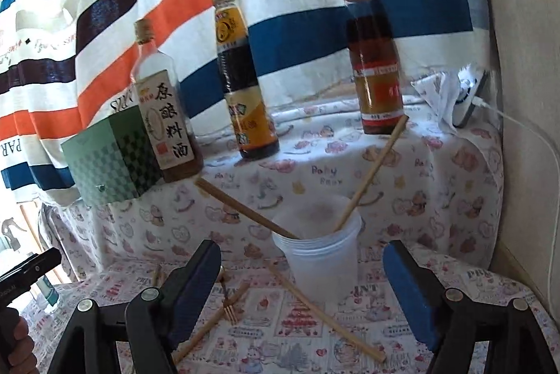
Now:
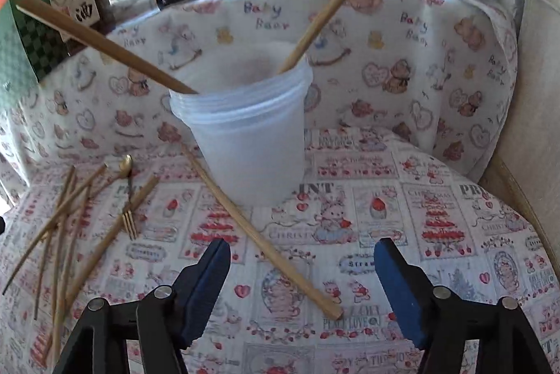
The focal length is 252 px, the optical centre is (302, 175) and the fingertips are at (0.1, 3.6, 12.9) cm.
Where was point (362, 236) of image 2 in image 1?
[397, 315]
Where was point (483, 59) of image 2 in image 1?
[478, 174]
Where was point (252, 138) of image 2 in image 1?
[326, 263]
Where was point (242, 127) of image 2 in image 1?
[321, 257]
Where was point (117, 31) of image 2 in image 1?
[214, 175]
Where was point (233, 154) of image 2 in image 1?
[313, 272]
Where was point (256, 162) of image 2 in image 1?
[329, 275]
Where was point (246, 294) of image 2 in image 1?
[324, 354]
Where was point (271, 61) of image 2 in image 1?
[332, 208]
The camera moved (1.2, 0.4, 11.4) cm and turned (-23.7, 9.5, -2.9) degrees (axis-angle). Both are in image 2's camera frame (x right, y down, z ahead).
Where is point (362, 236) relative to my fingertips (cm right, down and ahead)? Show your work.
In image 1: (397, 315)
Lens distortion: too large to triangulate
Depth by eye ≈ 17.3 cm
Right of the camera ≈ 4.3 cm
Down from the camera ≈ 4.4 cm
From the fingertips = (right, down, depth) − fingertips = (4.3, 4.4, 17.3) − (0.1, 3.6, 12.9) = (4.2, 0.8, 4.4) cm
Between the fingers? no
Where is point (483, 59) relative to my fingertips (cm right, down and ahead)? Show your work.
In image 1: (478, 174)
Lens distortion: too large to triangulate
Depth by eye ≈ 19.0 cm
Right of the camera ≈ 18.7 cm
Down from the camera ≈ -12.0 cm
From the fingertips = (right, down, depth) − fingertips = (18.7, -12.0, 19.0) − (0.1, 3.6, 12.9) = (18.6, -15.6, 6.1) cm
Between the fingers? no
